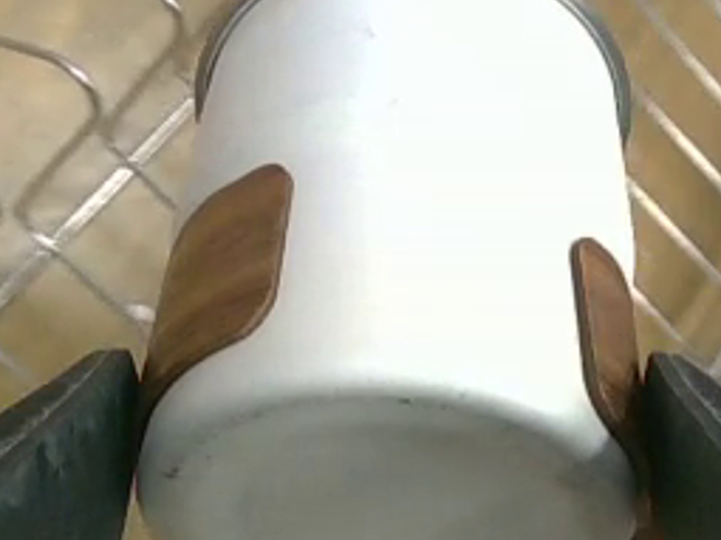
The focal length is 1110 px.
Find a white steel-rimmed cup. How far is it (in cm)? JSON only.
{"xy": [391, 374], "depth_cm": 11.5}
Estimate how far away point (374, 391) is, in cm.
11.5
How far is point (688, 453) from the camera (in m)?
0.115
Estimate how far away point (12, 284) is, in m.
0.305
